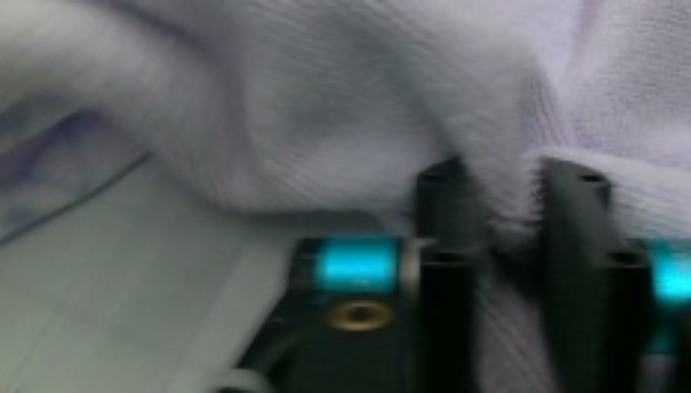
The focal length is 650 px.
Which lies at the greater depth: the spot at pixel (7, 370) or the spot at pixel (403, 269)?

the spot at pixel (7, 370)

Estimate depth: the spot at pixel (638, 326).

2.9 inches

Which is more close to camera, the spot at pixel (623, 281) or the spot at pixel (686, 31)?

the spot at pixel (623, 281)

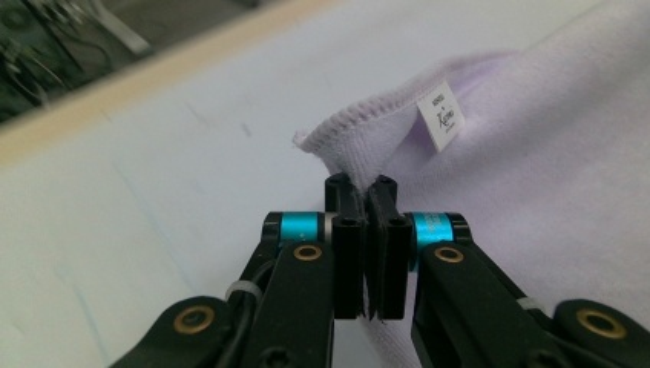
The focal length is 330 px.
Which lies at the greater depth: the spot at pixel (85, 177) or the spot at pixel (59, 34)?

the spot at pixel (59, 34)

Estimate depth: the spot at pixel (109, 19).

55.9 inches

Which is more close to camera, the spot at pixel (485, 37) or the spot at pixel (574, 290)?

the spot at pixel (574, 290)

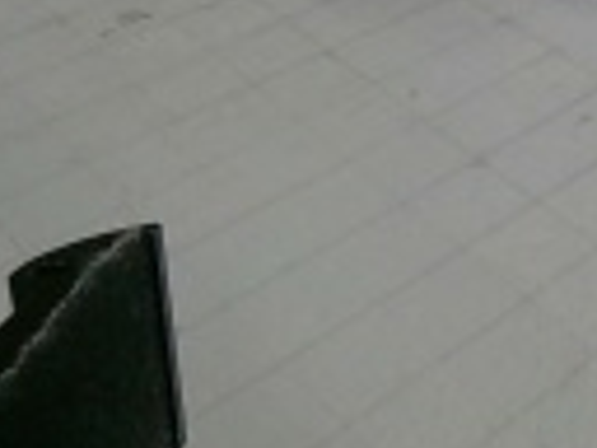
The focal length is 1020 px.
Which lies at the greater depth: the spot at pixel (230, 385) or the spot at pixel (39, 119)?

the spot at pixel (39, 119)

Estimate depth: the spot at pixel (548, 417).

7.2 inches

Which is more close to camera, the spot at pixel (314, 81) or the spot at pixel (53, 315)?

the spot at pixel (53, 315)

